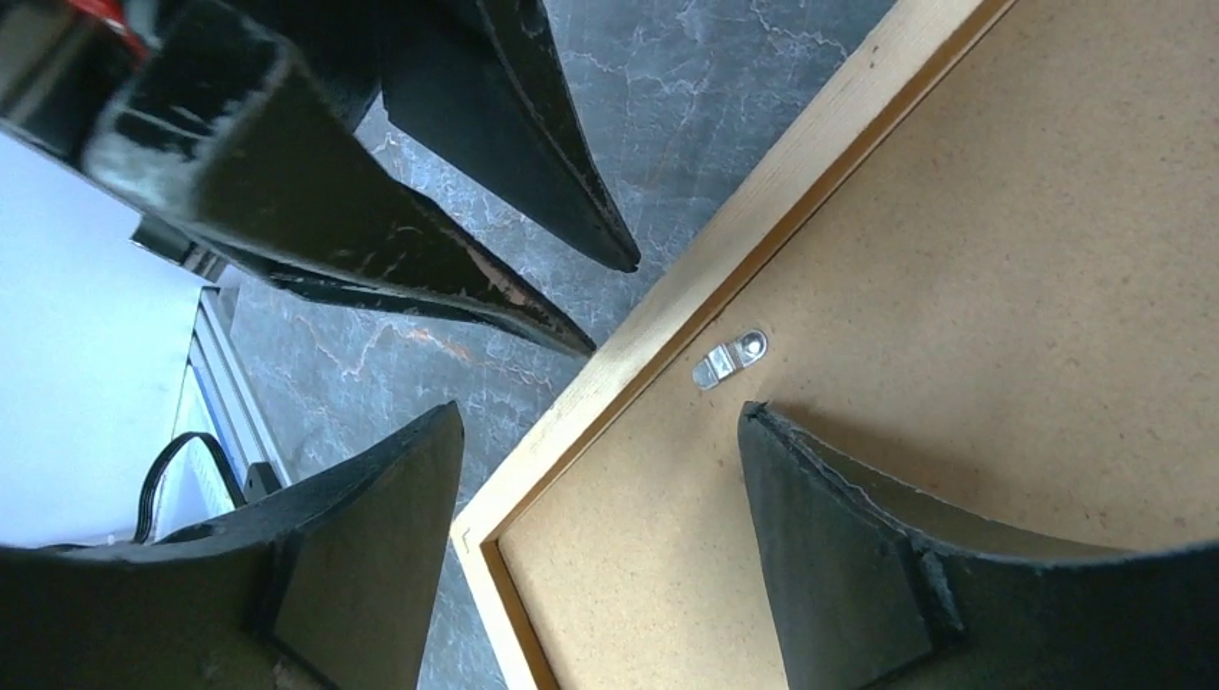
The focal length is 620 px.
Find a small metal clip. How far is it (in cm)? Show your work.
Pixel: (742, 351)
Opposite edges: (693, 379), (765, 336)
Span in the image = sqrt((765 - 693)^2 + (379 - 336)^2) = 84 px
True span ≈ 2.3 cm
Depth = focal length * true span / span in the image = 620 * 2.3 / 84 = 17.0 cm
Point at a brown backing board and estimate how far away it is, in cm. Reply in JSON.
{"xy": [983, 301], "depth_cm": 12.1}
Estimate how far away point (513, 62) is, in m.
0.112
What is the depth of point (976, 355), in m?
0.121
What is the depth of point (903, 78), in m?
0.123
